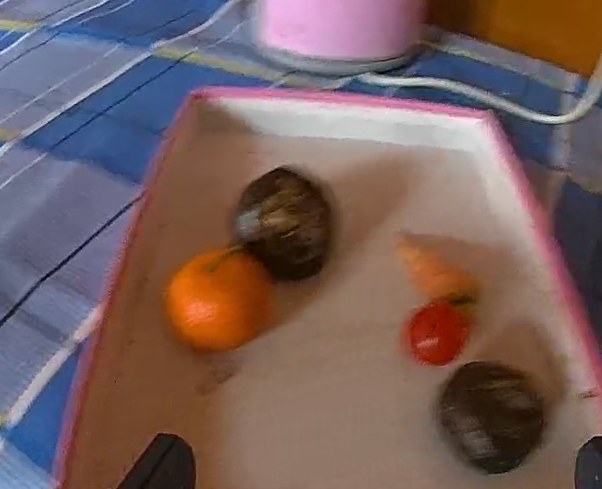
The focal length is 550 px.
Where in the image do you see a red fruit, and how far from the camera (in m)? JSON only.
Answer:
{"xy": [438, 333], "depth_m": 0.205}

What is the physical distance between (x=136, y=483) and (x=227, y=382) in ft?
0.39

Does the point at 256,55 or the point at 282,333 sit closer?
the point at 282,333

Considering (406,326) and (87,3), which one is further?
(87,3)

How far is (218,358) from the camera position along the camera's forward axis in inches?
8.48

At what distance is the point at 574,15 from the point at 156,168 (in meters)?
0.45

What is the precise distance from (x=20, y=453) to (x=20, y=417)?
0.052ft

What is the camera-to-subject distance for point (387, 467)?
183 mm

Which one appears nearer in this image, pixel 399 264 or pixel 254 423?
pixel 254 423

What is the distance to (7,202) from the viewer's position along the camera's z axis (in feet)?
0.95

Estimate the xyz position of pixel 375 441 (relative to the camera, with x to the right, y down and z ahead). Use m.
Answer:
(0.026, 0.072, 0.190)

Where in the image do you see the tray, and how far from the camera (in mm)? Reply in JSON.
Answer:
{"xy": [477, 201], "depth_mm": 303}

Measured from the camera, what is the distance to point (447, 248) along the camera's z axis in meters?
0.27

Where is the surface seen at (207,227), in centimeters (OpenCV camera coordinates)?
(-4.8, -0.9, 27.5)

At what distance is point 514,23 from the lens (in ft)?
1.66

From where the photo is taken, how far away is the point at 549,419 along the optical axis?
0.20 meters

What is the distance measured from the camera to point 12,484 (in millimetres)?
172

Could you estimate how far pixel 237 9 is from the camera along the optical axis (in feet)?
1.73

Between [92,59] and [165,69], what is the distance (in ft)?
0.27
